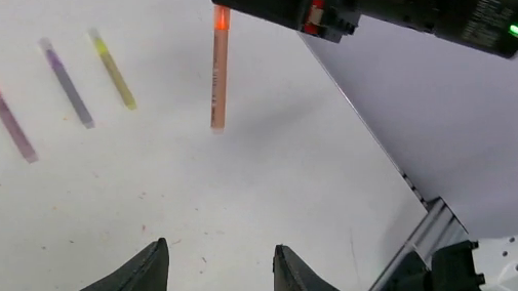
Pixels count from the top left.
From the viewpoint of this photo, the dark purple pen at pixel <57, 68> is 467 millimeters away.
With respect to the fingers, the dark purple pen at pixel <57, 68> is located on the left.
